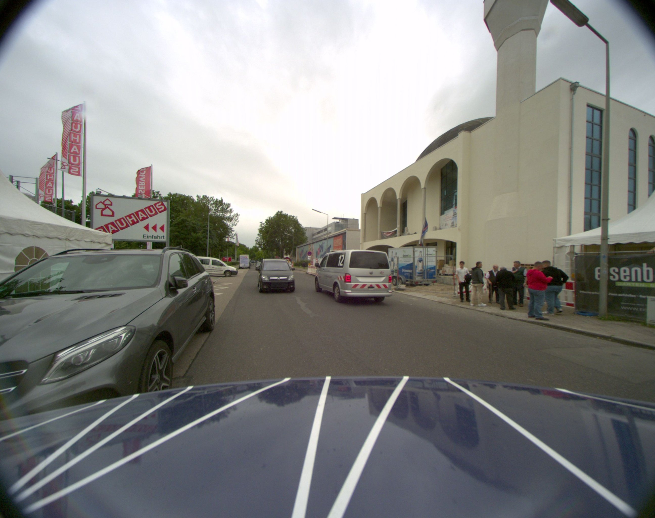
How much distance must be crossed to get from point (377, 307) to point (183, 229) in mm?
57032

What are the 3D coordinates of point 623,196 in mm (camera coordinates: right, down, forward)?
(18596, -4074, 14493)

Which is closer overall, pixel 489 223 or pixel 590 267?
pixel 590 267

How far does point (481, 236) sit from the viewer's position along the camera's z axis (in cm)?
1686

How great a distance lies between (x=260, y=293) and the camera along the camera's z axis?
10535 mm

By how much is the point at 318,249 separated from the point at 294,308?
170ft

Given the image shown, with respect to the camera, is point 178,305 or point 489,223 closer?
point 178,305

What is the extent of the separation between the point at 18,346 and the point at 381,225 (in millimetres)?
35284

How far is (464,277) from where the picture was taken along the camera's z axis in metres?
9.87

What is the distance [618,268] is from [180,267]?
11194 millimetres

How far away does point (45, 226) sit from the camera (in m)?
6.17

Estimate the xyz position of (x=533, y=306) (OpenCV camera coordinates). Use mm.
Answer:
(6241, 1359, 7009)

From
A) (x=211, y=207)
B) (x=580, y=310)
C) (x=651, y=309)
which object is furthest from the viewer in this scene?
(x=211, y=207)

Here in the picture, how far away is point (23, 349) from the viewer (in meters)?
1.62

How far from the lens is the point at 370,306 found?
8.59 metres

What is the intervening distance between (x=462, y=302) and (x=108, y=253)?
14.1 m

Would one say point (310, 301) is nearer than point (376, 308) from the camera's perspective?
No

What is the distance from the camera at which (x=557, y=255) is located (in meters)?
10.8

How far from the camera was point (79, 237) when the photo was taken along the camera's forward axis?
717cm

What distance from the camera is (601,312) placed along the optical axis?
22.1 feet

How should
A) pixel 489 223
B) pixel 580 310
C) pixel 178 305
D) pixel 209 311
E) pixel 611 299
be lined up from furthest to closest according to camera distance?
pixel 489 223, pixel 580 310, pixel 611 299, pixel 209 311, pixel 178 305

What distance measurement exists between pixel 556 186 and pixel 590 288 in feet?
28.6

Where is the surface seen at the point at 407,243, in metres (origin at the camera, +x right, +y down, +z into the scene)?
(8.31, -1.90, 24.28)
